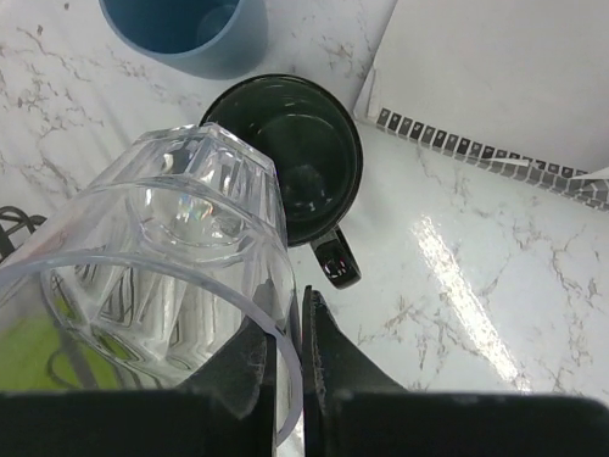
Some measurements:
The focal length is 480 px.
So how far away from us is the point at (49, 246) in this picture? Estimated at 9.8 centimeters.
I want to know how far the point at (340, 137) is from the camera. The point at (340, 137) sits about 25.7 centimeters away.
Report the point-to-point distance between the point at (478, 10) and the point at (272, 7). It's about 13.5 centimeters.
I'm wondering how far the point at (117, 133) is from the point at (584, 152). It comes to 31.5 centimeters.
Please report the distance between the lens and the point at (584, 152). Somewhere near 29.4 centimeters.
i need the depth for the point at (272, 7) 32.6 centimeters.
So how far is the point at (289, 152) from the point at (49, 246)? 22.7 centimeters
